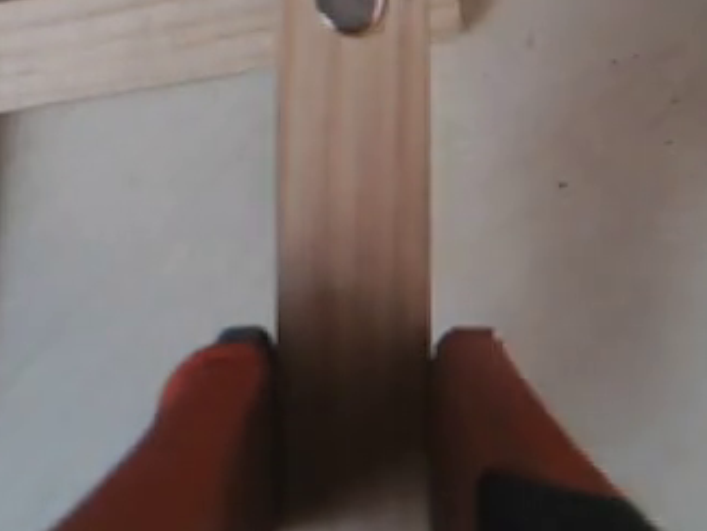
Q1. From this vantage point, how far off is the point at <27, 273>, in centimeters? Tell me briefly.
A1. The point at <27, 273> lies at roughly 17.9 centimeters from the camera.

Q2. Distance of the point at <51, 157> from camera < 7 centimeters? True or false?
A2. false

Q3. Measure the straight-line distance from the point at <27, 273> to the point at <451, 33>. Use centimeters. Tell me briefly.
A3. The point at <27, 273> and the point at <451, 33> sit about 8.0 centimeters from each other.

